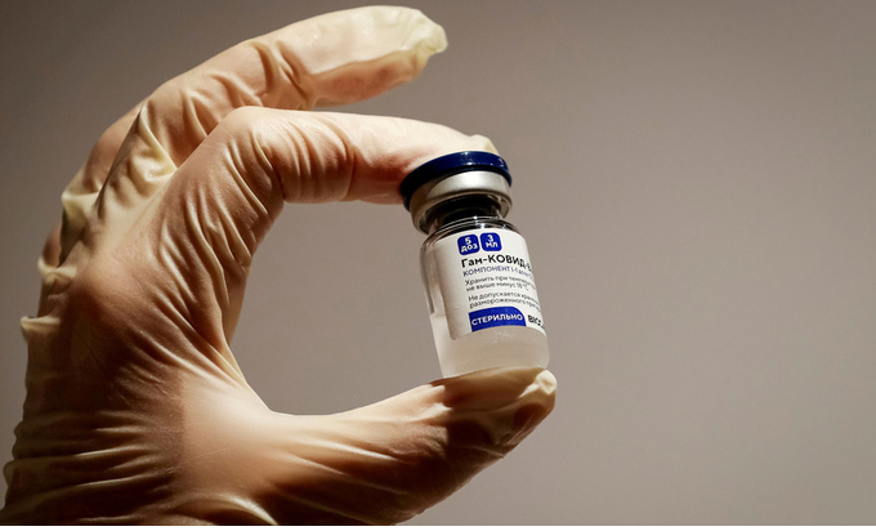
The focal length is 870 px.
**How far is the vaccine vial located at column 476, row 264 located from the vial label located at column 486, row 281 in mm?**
4

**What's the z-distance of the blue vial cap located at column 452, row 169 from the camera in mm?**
168

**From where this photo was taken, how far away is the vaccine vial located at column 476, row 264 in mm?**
155

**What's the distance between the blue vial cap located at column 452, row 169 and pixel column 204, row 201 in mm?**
50

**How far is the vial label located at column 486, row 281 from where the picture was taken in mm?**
154

